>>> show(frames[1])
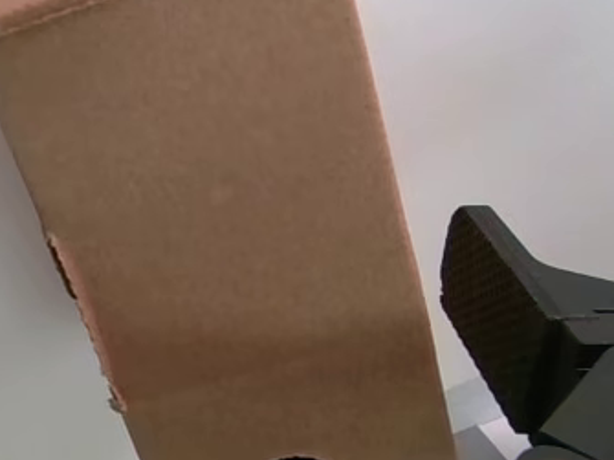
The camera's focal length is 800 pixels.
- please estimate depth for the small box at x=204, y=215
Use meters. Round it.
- about 0.12 meters
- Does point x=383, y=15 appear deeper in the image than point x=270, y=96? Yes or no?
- yes
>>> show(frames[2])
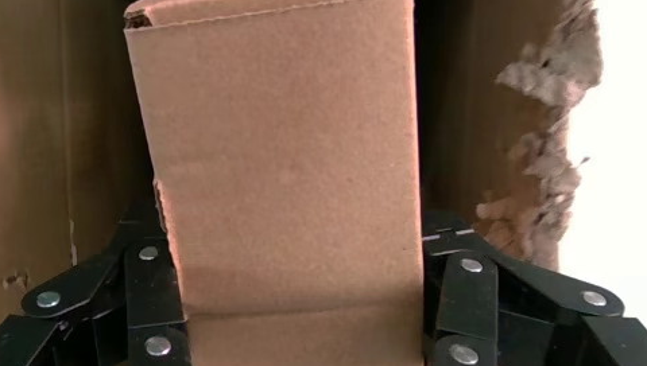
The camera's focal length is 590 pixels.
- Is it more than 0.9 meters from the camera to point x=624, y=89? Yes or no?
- no
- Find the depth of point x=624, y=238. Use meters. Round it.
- about 0.50 meters
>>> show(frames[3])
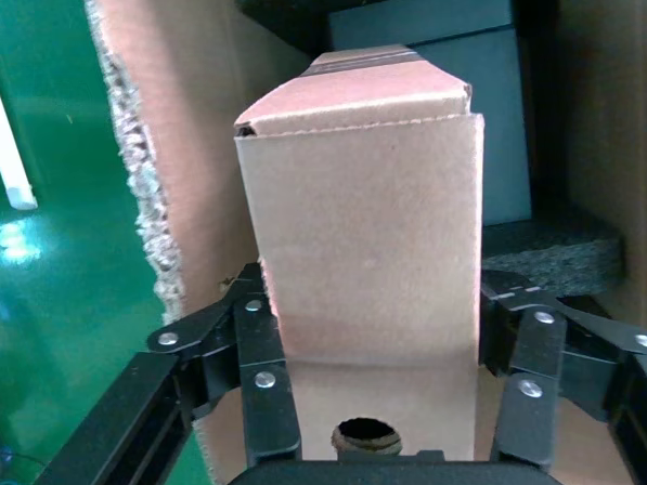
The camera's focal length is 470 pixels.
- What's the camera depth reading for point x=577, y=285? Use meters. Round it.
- about 0.31 meters
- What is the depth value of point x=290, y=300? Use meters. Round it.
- about 0.12 meters
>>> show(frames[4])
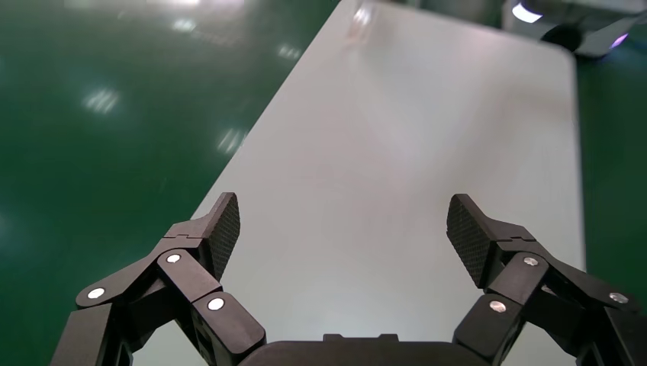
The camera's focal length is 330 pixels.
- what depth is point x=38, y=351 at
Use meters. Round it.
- about 0.38 meters
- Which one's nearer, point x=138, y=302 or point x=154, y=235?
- point x=138, y=302
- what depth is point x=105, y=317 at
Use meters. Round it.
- about 0.08 meters
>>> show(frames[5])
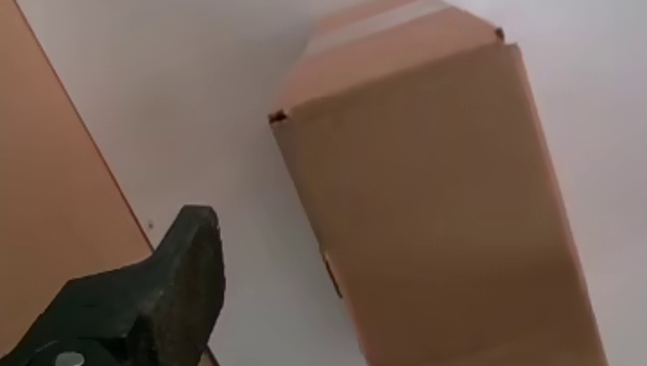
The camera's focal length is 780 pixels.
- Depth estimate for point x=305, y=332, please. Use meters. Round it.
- about 0.46 meters
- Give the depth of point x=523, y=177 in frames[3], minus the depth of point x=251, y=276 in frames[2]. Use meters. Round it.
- 0.28 meters
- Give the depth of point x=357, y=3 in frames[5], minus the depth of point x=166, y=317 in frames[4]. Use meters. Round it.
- 0.29 meters
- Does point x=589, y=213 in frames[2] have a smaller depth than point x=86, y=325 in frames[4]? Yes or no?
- no
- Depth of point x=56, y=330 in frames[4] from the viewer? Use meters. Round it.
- about 0.39 meters
